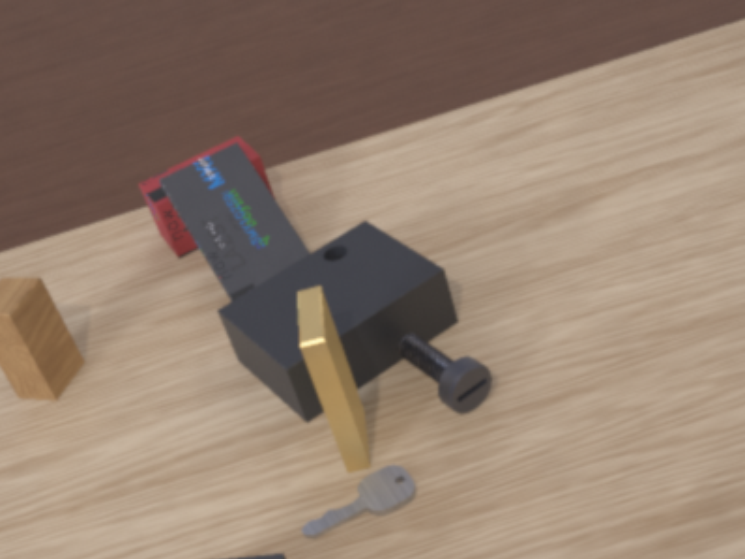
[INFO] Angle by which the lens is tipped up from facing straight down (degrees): 55
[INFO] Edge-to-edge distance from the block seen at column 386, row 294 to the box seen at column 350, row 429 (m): 0.01
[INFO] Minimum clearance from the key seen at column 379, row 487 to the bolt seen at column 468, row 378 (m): 0.03
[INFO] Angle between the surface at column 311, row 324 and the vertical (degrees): 89
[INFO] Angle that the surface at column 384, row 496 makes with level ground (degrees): 1
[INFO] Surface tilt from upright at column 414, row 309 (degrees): 0
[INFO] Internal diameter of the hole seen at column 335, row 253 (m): 0.01
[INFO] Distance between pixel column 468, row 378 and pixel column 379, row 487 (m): 0.06
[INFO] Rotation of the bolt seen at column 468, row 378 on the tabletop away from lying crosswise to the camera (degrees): 54
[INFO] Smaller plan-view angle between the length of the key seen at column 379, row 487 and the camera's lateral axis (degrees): 24
